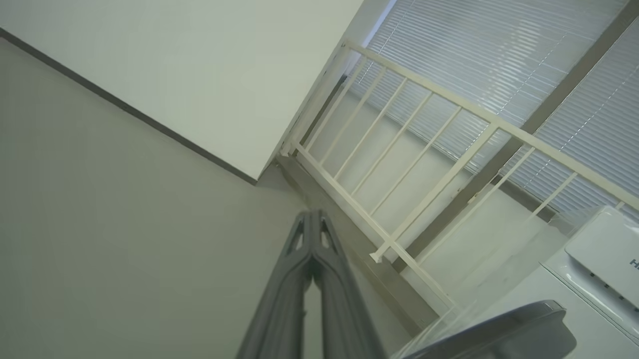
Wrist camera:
<question>I'd like the distance from the camera to the point at (128, 91).
(a) 47.3 inches
(b) 25.8 inches
(c) 86.9 inches</question>
<answer>(a)</answer>
<question>Work out how far the point at (306, 56) is from the camera's viewpoint.
(a) 12.3 inches
(b) 43.1 inches
(c) 23.0 inches
(d) 6.6 inches</question>
<answer>(b)</answer>
<question>Is the point at (229, 91) more than 78 inches from where the picture was taken?
(a) No
(b) Yes</question>
<answer>(a)</answer>
<question>Quick one: depth of the point at (247, 63)?
(a) 93.6 inches
(b) 44.2 inches
(c) 20.9 inches
(d) 198.1 inches</question>
<answer>(b)</answer>
<question>Estimate the real-world distance between the point at (128, 91) and the point at (322, 55).
(a) 307.8 inches
(b) 38.9 inches
(c) 154.4 inches
(d) 77.5 inches</question>
<answer>(b)</answer>
